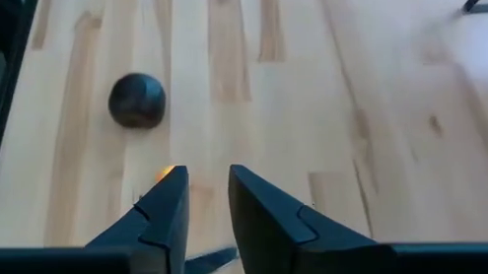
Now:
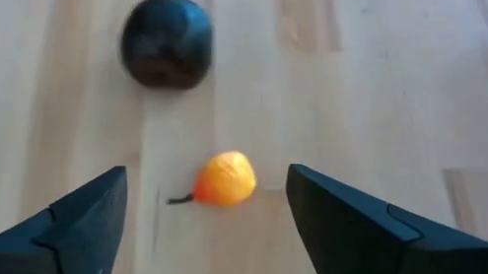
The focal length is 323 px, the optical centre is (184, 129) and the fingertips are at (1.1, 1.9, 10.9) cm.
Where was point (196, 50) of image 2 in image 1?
[153, 107]
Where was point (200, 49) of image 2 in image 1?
[156, 106]
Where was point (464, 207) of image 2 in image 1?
[320, 196]
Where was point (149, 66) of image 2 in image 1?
[126, 116]
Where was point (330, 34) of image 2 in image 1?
[245, 90]
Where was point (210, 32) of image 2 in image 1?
[163, 94]
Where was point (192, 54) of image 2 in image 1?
[151, 109]
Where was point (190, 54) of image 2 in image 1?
[150, 109]
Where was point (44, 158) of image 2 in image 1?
[64, 174]
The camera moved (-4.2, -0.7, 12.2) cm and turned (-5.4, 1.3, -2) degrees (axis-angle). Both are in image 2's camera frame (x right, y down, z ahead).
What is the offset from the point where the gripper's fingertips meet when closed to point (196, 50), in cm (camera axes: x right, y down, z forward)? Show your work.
Same point in image 1: (153, 107)
Lens distortion: small
Corrected for the turn = (153, 107) rotated by (5.4, -1.3, 2) degrees = (147, 75)
Parallax in x = 147 - 196 = -49 px
Pixels from centre = 147 - 184 = -37 px
Depth = (focal length · move right - pixels from centre · move ahead) / parallax = (323 · (-4.2) - (-37) · 12.2) / (-49) = (-1356.6 - (-451.4)) / (-49) = -905.2 / (-49) = 18.5 cm
Right of the camera = (x - centre x) · depth / focal length = (196 - 184) · 18.5 / 323 = 0.7 cm
Down from the camera = (y - centre y) · depth / focal length = (50 - 129) · 18.5 / 323 = -4.5 cm
From the fingertips = (right, down, depth) - fingertips = (0.7, -4.5, 18.5) - (1.1, 1.9, 10.9) = (-0.4, -6.4, 7.6) cm
Between the fingers? no
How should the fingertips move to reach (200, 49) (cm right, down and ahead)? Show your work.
Same point in image 1: (156, 106)
Lens distortion: small
Corrected for the turn = (156, 106) rotated by (5.4, -1.3, 2) degrees = (150, 74)
Parallax in x = 150 - 200 = -50 px
Pixels from centre = 150 - 184 = -34 px
Depth = (focal length · move right - pixels from centre · move ahead) / parallax = (323 · (-4.2) - (-34) · 12.2) / (-50) = (-1356.6 - (-414.8)) / (-50) = -941.8 / (-50) = 18.8 cm
Right of the camera = (x - centre x) · depth / focal length = (200 - 184) · 18.8 / 323 = 0.9 cm
Down from the camera = (y - centre y) · depth / focal length = (49 - 129) · 18.8 / 323 = -4.7 cm
From the fingertips = (right, down, depth) - fingertips = (0.9, -4.7, 18.8) - (1.1, 1.9, 10.9) = (-0.2, -6.6, 7.9) cm
Between the fingers? no
